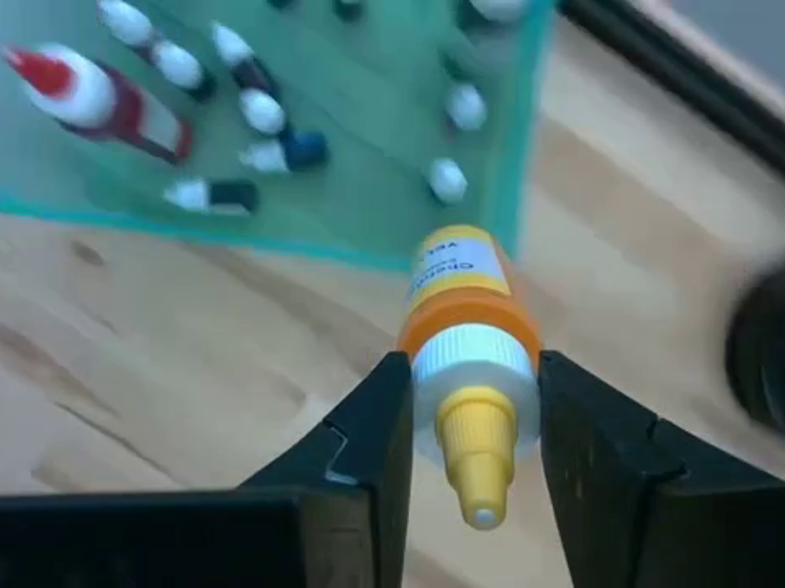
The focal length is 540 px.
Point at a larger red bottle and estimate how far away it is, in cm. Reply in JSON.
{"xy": [103, 108], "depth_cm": 22.1}
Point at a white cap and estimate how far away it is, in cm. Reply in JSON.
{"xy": [264, 113], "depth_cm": 27.1}
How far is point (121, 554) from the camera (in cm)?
3.5
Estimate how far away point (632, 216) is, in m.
0.324
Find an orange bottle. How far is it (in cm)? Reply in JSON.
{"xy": [471, 342], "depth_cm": 10.0}
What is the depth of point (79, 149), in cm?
30.7
